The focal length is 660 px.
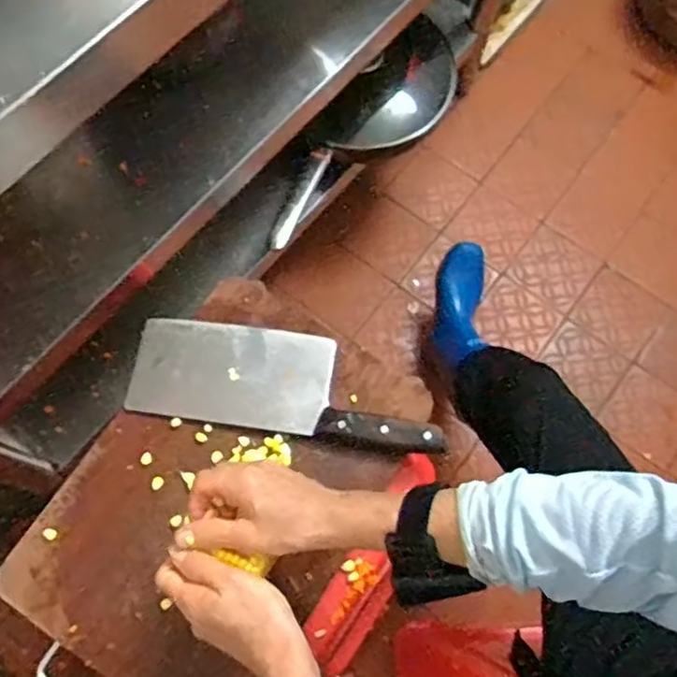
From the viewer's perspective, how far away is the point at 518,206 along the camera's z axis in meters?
1.352

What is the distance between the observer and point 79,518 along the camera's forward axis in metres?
0.616

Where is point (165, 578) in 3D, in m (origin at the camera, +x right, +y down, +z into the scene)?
(-0.131, 0.181, 0.497)

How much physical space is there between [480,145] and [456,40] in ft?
0.707

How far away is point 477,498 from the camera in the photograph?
444mm

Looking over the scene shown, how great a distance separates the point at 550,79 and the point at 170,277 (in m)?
1.025

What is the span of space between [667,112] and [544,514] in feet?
4.209

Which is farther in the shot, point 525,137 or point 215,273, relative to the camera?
point 525,137

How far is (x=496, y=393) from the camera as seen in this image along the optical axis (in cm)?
89.4

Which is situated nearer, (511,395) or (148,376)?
(148,376)

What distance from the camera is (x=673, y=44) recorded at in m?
1.480

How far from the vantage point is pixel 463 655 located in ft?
3.120

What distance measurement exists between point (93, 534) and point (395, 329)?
0.736 m

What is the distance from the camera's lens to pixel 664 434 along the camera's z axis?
120.1 cm

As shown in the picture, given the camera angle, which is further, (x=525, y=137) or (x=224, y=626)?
(x=525, y=137)

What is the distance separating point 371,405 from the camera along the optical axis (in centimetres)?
66.3

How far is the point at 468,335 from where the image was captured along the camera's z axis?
108.7cm

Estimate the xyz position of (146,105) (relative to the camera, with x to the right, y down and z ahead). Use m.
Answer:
(-0.245, -0.297, 0.840)

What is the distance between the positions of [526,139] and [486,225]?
0.257m

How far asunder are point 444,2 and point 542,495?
1116 mm

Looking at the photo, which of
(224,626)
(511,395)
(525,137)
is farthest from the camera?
(525,137)

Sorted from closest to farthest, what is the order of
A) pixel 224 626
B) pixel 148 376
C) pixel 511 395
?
pixel 224 626 → pixel 148 376 → pixel 511 395

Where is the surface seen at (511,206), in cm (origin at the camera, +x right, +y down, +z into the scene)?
(35.4, -27.0, 134.6)
